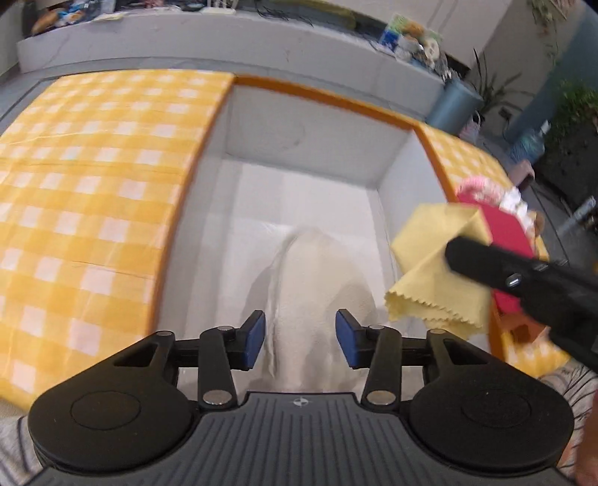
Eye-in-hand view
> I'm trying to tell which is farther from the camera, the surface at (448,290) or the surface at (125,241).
the surface at (125,241)
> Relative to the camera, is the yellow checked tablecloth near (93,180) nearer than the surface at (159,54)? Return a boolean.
true
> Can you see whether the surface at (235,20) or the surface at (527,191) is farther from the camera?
the surface at (527,191)
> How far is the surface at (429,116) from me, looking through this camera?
158.1 cm
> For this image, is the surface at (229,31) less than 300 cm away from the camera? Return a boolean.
true
